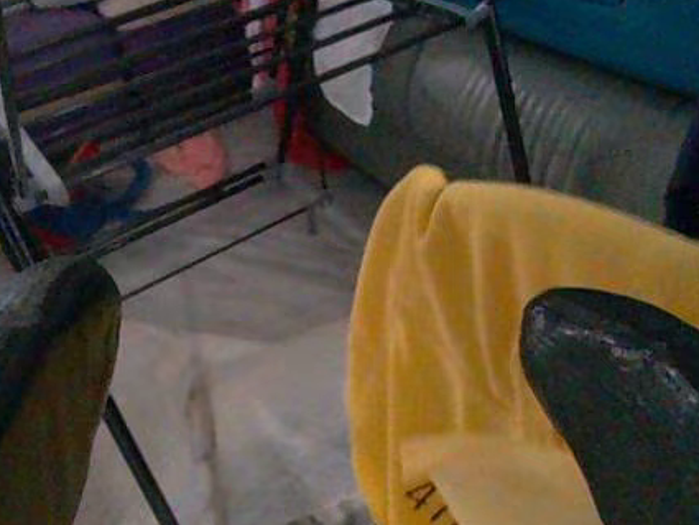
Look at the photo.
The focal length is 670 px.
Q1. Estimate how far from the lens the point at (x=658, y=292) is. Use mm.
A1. 128

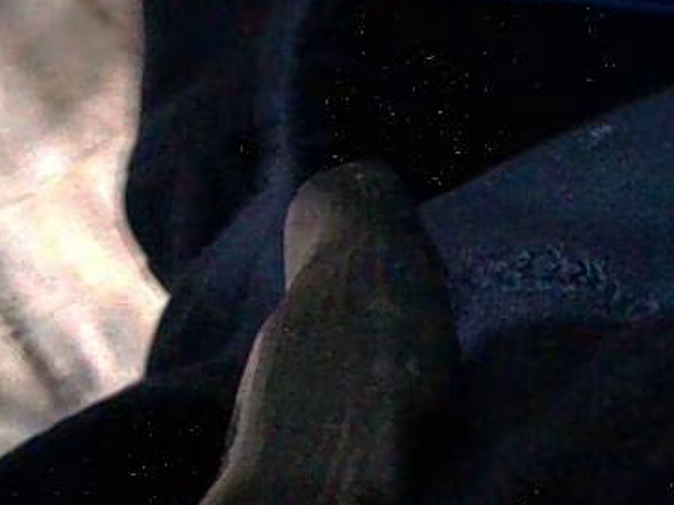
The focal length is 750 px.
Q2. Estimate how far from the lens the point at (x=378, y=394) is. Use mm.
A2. 64

